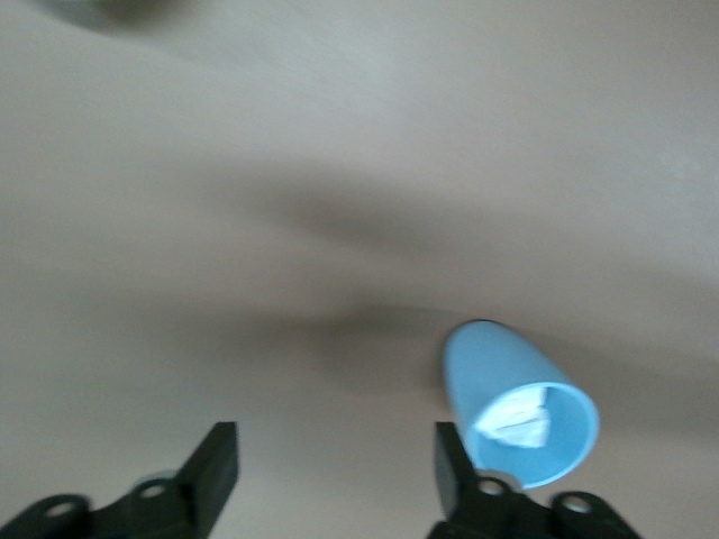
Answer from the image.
**Find the distance between point (396, 465) and the camera.
1) 0.160 meters
2) 0.249 meters
3) 0.389 meters
4) 0.606 meters**
3) 0.389 meters

**I want to know how far point (644, 288) is from the camera.
1) 0.119 meters
2) 0.202 meters
3) 0.343 meters**
3) 0.343 meters

**How far back from the lens is point (253, 162)?
1) 0.144 meters
2) 0.034 meters
3) 0.070 meters
4) 0.296 meters**
4) 0.296 meters

**Can you see whether point (448, 136) or point (642, 384) is farther from the camera?
1) point (642, 384)
2) point (448, 136)**
1) point (642, 384)

**Estimate the distance between the camera and point (119, 266).
1) 0.315 meters
2) 1.359 meters
3) 0.152 meters
4) 0.654 meters**
1) 0.315 meters

**the depth at point (307, 117)?
1) 0.527 meters
2) 0.288 meters
3) 0.963 meters**
2) 0.288 meters

